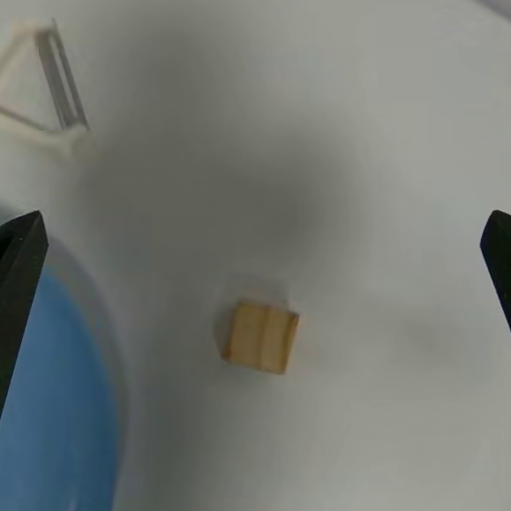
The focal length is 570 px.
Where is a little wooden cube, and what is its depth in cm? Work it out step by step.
Pixel: (261, 337)
Edge pixels: (252, 368), (269, 304)
Span in the image = √((269 − 252)² + (368 − 304)²) = 66 px
Real span ≈ 2.6 cm
Depth = focal length × real span / span in the image = 570 × 2.6 / 66 = 22.5 cm
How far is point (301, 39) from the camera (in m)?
0.284
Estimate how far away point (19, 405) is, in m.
0.238
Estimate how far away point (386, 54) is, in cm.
28.4
